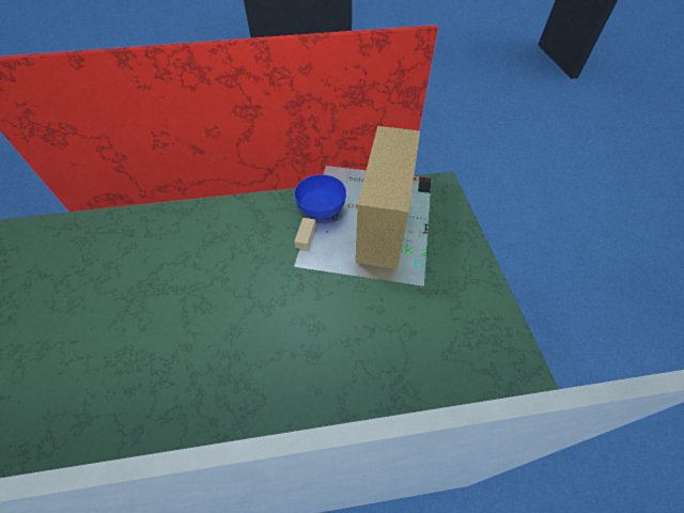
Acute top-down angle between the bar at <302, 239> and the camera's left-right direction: 79°
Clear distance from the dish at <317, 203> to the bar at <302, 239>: 0.5 inches
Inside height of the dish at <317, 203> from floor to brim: 1.6 inches
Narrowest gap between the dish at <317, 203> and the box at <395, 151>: 2.2 inches
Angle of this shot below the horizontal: 54°
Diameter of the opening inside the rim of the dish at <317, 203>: 5.0 inches
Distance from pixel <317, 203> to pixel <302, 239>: 5.7 inches
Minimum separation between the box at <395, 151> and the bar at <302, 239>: 4.6 inches
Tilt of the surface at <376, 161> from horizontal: 0°
